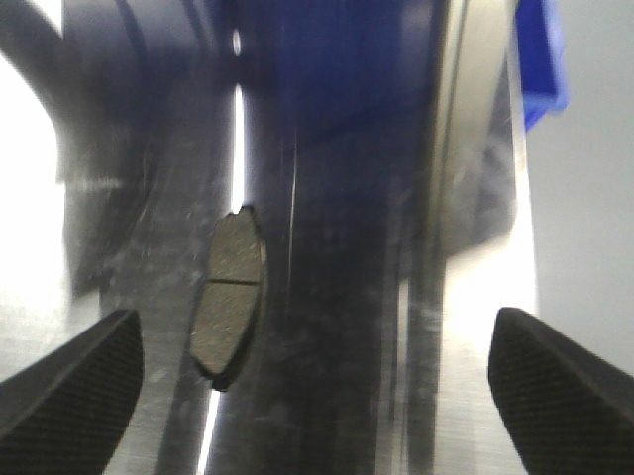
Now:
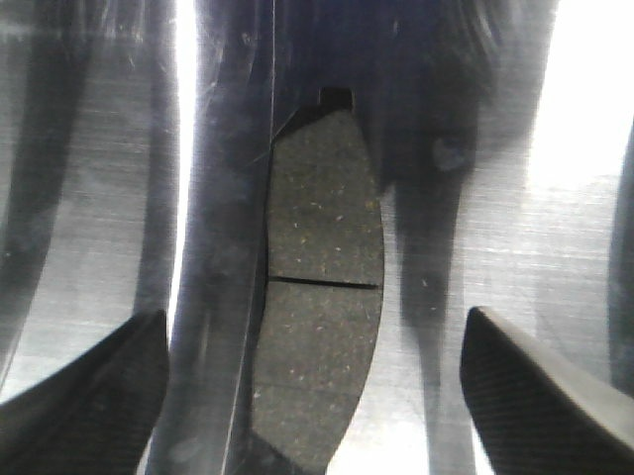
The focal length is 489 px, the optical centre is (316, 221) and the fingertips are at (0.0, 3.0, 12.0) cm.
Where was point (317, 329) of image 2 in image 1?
[225, 302]
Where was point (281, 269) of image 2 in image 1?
[212, 275]
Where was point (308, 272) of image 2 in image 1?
[223, 276]
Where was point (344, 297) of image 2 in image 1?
[238, 287]
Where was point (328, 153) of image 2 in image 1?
[237, 226]
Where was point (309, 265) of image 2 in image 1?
[224, 273]
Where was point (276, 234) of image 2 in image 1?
[211, 260]
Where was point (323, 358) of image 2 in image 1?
[226, 316]
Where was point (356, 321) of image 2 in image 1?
[243, 298]
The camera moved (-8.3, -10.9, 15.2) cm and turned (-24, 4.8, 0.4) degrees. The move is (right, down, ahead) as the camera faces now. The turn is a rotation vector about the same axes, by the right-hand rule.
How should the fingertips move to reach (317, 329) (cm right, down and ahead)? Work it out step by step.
Same point in image 1: (225, 302)
Lens distortion: small
Corrected for the turn = (225, 302) rotated by (24, -4.8, -0.4) degrees = (179, 94)
Parallax in y = 94 - 329 = -235 px
Pixels from centre = 94 - 221 = -127 px
Depth = (focal length × move down - pixels from centre × move ahead) / parallax = (489 × (-10.9) - (-127) × 15.2) / (-235) = (-5330.1 - (-1930.4)) / (-235) = -3399.7 / (-235) = 14.5 cm
Right of the camera = (x - centre x) × depth / focal length = (317 - 316) × 14.5 / 489 = 0.0 cm
Down from the camera = (y - centre y) × depth / focal length = (329 - 221) × 14.5 / 489 = 3.2 cm
Offset = (right, down, depth) - fingertips = (0.0, 3.2, 14.5) - (0.0, 3.0, 12.0) = (0.0, 0.2, 2.5) cm
Between the fingers? no
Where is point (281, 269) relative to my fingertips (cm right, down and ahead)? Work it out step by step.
Same point in image 1: (212, 275)
Lens distortion: small
Corrected for the turn = (212, 275) rotated by (24, -4.8, -0.4) degrees = (162, 65)
Parallax in y = 65 - 269 = -204 px
Pixels from centre = 65 - 221 = -156 px
Depth = (focal length × move down - pixels from centre × move ahead) / parallax = (489 × (-10.9) - (-156) × 15.2) / (-204) = (-5330.1 - (-2371.2)) / (-204) = -2958.9 / (-204) = 14.5 cm
Right of the camera = (x - centre x) × depth / focal length = (281 - 316) × 14.5 / 489 = -1.0 cm
Down from the camera = (y - centre y) × depth / focal length = (269 - 221) × 14.5 / 489 = 1.4 cm
Offset = (right, down, depth) - fingertips = (-1.0, 1.4, 14.5) - (0.0, 3.0, 12.0) = (-1.0, -1.6, 2.5) cm
Between the fingers? no
